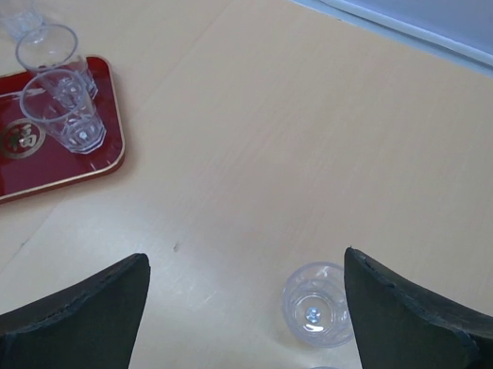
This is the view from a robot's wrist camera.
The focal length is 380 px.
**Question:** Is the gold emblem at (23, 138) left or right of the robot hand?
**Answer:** Left.

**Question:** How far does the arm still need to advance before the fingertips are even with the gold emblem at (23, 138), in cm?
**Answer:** ~25.7 cm.

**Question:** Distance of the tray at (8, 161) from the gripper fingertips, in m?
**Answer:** ~0.386 m.

